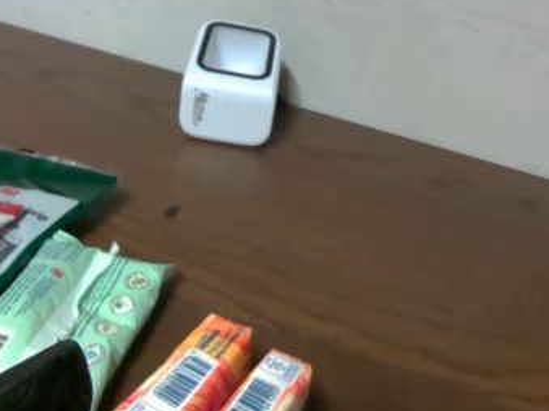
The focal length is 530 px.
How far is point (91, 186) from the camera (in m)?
0.374
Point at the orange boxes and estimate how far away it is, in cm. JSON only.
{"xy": [208, 398], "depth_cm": 21.8}
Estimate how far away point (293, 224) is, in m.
0.425
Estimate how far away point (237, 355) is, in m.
0.240
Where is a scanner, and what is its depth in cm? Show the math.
Position in the image: (230, 81)
Edge pixels: (184, 75), (277, 91)
Size in the image = sqrt((277 - 184)**2 + (91 - 75)**2) = 94 px
True size ~ 8.6 cm
Distance = focal length * true size / size in the image = 530 * 8.6 / 94 = 48.5 cm
